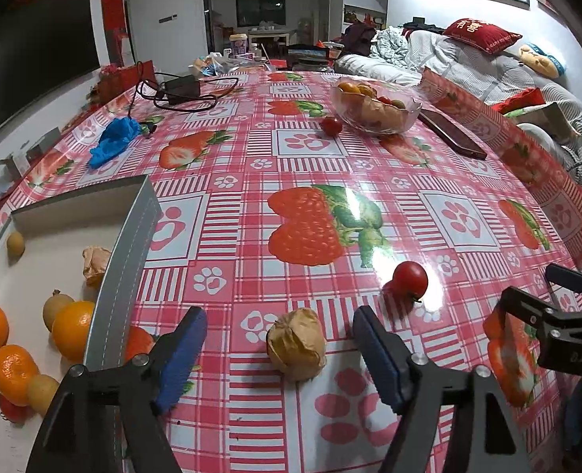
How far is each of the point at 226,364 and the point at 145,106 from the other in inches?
20.77

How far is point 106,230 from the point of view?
152 mm

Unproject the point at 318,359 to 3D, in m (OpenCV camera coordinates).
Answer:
(0.011, 0.049, 0.087)

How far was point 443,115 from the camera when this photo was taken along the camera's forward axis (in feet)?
1.293

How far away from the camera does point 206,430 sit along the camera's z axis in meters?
0.077

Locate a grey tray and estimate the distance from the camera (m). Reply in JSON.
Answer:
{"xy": [127, 251], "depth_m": 0.113}

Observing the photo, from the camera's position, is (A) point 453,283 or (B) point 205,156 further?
(B) point 205,156

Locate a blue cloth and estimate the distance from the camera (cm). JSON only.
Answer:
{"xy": [115, 141], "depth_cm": 25.1}

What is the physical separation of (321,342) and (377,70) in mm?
2006

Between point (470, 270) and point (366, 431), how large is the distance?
0.130m

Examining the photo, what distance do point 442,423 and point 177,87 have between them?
0.540 metres

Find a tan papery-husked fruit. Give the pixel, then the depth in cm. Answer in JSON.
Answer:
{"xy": [296, 344], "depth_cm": 8.7}

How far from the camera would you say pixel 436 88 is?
461 millimetres

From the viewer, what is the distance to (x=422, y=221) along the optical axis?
0.560 feet

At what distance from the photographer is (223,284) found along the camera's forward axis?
0.130 meters

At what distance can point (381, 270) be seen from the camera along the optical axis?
0.140 m

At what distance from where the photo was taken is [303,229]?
0.160m

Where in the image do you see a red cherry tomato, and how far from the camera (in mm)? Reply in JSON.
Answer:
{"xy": [410, 278], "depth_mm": 116}

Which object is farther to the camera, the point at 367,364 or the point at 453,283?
the point at 453,283

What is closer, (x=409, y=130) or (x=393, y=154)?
(x=393, y=154)

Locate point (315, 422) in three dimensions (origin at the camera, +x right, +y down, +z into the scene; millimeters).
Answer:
(12, 81, 84)
